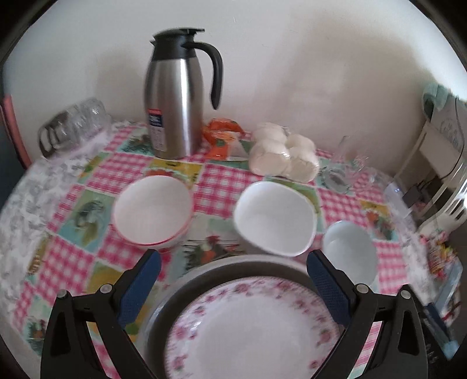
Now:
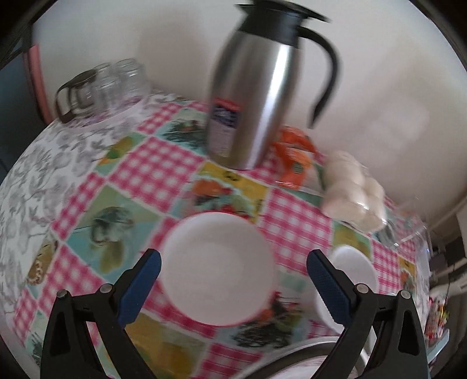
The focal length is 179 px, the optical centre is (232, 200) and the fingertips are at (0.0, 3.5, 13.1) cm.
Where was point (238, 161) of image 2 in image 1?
[176, 152]
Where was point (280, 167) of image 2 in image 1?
[210, 148]
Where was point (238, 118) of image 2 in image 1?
[162, 119]
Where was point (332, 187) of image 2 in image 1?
[252, 148]
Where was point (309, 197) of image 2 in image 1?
[239, 164]
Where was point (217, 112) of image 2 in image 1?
[150, 119]
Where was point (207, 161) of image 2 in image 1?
[154, 158]
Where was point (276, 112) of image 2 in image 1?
[190, 108]
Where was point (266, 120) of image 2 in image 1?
[185, 115]
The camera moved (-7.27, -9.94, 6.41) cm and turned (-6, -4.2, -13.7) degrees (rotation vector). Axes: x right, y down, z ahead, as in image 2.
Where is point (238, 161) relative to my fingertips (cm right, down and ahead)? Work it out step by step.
Same point in image 1: (176, 152)
Lens distortion: too large to triangulate
Estimated depth ≈ 28.7 cm
Right of the camera ≈ 0.8 cm
Down from the camera ≈ -6.3 cm
From the fingertips = (right, down, depth) - fingertips = (0.8, -6.3, 28.7) - (0.0, 3.5, 13.1) = (0.8, -9.8, 15.6) cm
Between the fingers? no
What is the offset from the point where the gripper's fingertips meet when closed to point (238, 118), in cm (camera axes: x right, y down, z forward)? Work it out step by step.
Same point in image 1: (162, 119)
Lens distortion: too large to triangulate
Estimated depth ≈ 22.0 cm
Right of the camera ≈ 0.8 cm
Down from the camera ≈ -10.8 cm
From the fingertips = (right, down, depth) - fingertips = (0.8, -10.8, 22.0) - (0.0, 3.5, 13.1) = (0.8, -14.3, 8.9) cm
Between the fingers? no
